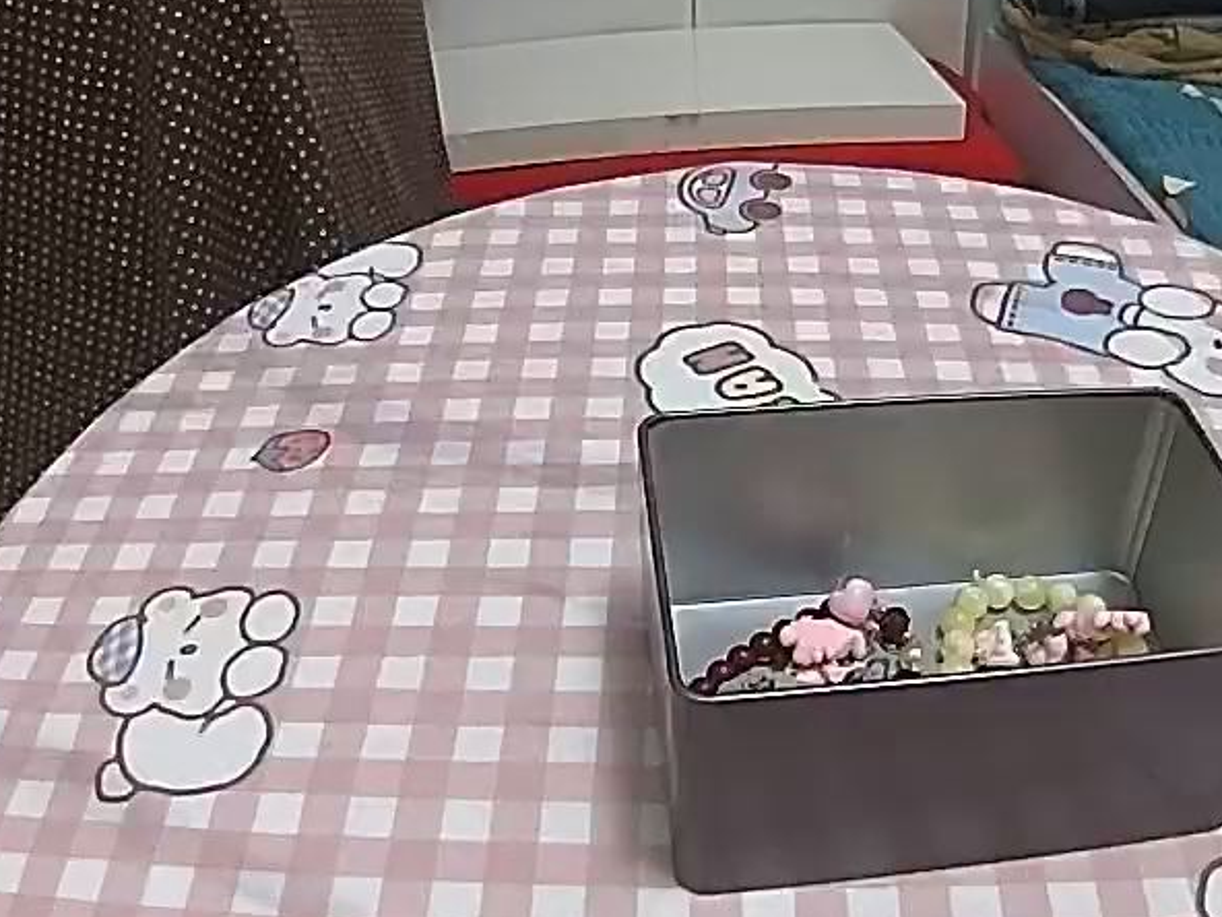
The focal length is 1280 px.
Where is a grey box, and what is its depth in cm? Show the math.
Location: (1107, 496)
Endpoints: (966, 397), (1002, 860)
Apparent size = sqrt((1002 - 966)**2 + (860 - 397)**2) = 464 px
True size ~ 11.5 cm
Distance from the camera = focal length * true size / apparent size = 1280 * 11.5 / 464 = 31.7 cm
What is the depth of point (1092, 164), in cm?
128.3
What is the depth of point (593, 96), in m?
1.426
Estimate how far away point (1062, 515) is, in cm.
33.5
